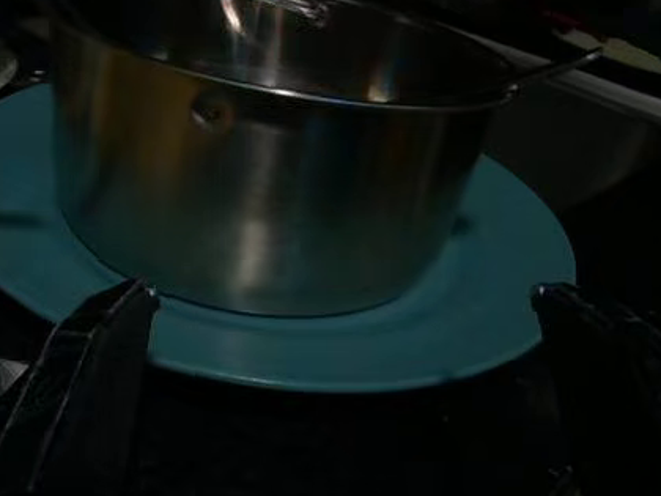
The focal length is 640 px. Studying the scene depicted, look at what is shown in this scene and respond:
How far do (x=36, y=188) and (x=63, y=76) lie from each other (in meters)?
0.049

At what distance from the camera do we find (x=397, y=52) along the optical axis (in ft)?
0.829

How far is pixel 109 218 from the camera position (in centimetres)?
17.6

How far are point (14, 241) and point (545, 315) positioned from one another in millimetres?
144

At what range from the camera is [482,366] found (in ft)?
0.565

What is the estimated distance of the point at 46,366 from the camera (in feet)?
0.252

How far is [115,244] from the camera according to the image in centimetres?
17.9

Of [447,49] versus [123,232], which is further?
[447,49]

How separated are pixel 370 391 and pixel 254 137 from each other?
0.067m

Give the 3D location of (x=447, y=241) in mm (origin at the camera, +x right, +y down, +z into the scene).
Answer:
(43, -3, 235)

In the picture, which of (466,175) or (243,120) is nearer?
(243,120)

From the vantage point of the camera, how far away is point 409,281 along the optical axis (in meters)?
0.203

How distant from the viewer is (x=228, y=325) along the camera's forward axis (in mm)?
172

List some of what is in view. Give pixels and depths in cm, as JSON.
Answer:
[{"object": "pot", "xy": [263, 156], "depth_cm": 15.5}]

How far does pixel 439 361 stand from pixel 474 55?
0.392 feet

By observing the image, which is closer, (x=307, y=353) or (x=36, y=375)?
(x=36, y=375)

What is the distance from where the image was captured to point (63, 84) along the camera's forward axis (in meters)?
0.172

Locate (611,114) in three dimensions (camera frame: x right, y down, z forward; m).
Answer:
(0.296, -0.142, 0.671)
